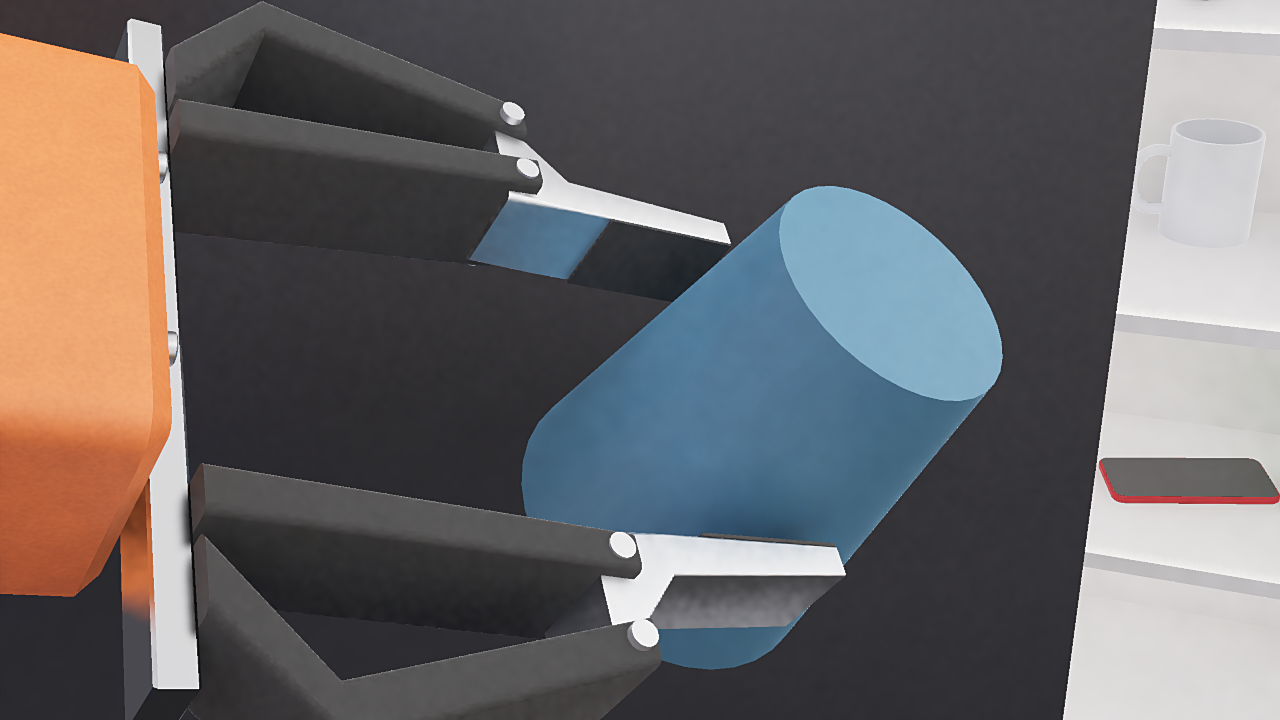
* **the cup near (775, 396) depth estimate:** 24.3 cm
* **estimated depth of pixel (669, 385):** 25.8 cm
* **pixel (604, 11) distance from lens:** 45.4 cm
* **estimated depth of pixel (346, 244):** 26.2 cm
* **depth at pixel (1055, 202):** 55.0 cm
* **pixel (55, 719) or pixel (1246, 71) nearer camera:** pixel (55, 719)
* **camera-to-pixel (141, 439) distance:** 18.0 cm
